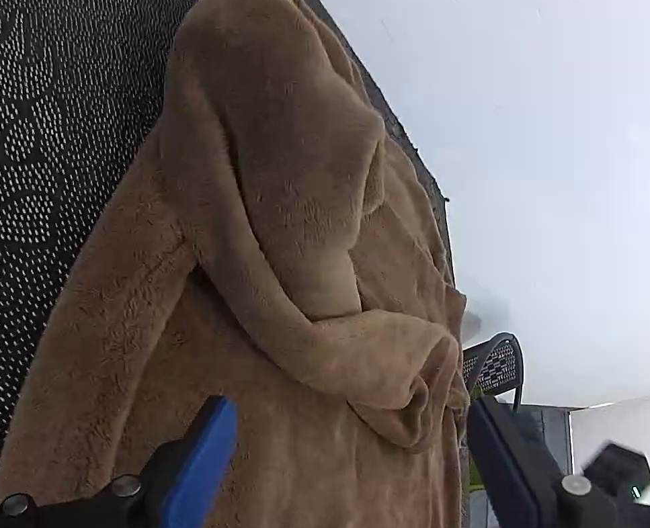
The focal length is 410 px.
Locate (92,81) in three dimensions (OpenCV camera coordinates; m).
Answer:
(-0.110, -0.087, 0.159)

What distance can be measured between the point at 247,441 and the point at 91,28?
0.710ft

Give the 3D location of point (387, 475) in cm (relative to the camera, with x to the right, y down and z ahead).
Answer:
(4.6, 15.9, 28.0)

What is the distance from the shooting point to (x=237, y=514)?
6.24 inches

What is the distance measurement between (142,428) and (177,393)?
0.023 metres

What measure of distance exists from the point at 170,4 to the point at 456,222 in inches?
30.52

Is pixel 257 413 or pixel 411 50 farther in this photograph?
pixel 411 50

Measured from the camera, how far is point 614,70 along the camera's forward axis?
0.484m

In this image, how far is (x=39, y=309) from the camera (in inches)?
4.94

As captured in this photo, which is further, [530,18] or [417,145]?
[417,145]

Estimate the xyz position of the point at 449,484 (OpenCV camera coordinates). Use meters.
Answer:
(0.136, 0.245, 0.400)

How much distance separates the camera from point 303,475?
0.206 m

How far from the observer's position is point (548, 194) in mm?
768

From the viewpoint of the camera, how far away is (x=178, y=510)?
0.230ft

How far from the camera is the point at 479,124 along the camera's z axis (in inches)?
25.32

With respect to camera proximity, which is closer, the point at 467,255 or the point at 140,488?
the point at 140,488

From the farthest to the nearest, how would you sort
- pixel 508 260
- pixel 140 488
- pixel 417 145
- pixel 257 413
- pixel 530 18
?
1. pixel 508 260
2. pixel 417 145
3. pixel 530 18
4. pixel 257 413
5. pixel 140 488

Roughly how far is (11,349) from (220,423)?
0.083 meters

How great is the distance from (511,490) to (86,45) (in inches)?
9.27

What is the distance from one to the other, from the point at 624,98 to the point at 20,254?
783 mm

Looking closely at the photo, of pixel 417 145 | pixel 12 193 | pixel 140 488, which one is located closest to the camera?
pixel 140 488

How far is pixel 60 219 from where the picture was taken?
5.53 inches

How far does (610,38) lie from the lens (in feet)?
1.424
